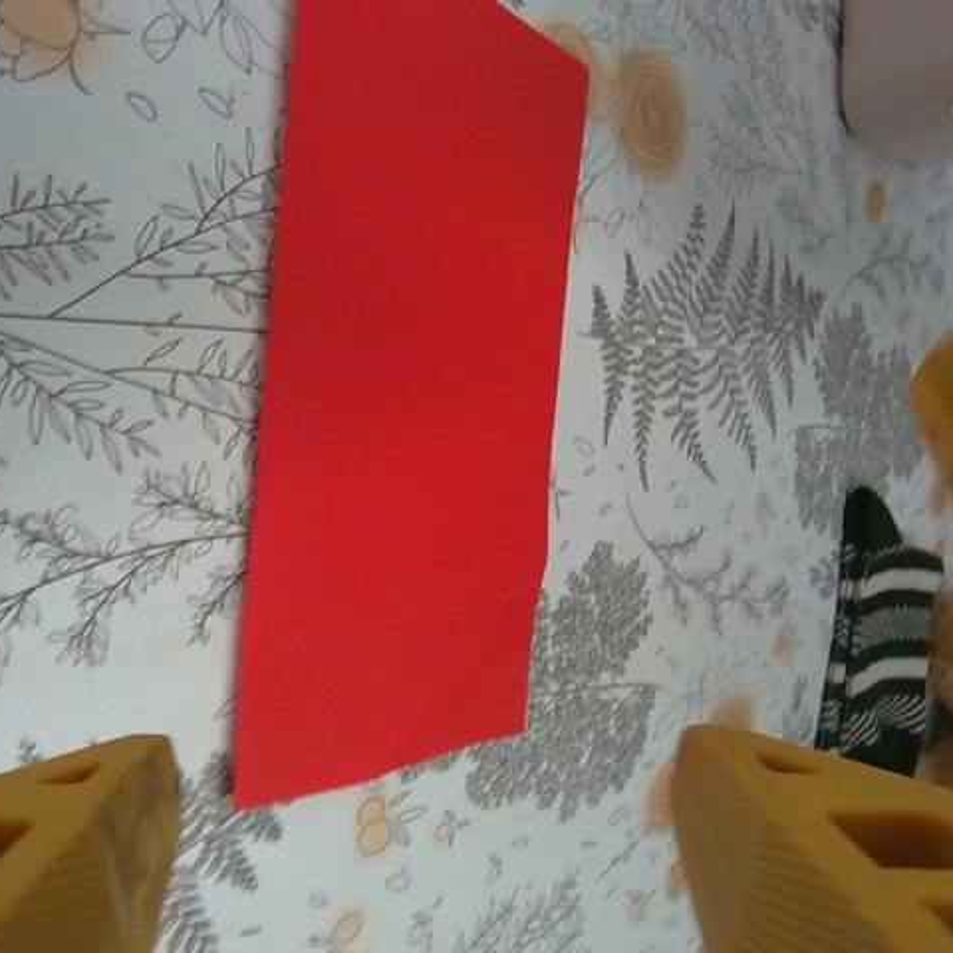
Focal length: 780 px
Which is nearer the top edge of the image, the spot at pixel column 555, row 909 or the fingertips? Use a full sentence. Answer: The fingertips are nearer the top of the image than the spot at pixel column 555, row 909.
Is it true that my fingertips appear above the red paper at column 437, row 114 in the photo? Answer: No.
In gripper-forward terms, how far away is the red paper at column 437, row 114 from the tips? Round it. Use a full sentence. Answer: Only counting the approach direction, the red paper at column 437, row 114 is forward of the fingertip plane by 14 centimeters.
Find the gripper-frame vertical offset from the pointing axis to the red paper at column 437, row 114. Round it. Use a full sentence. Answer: The TCP, moving up or down in gripper coordinates to center on the red paper at column 437, row 114, needs to go 7 centimeters up.
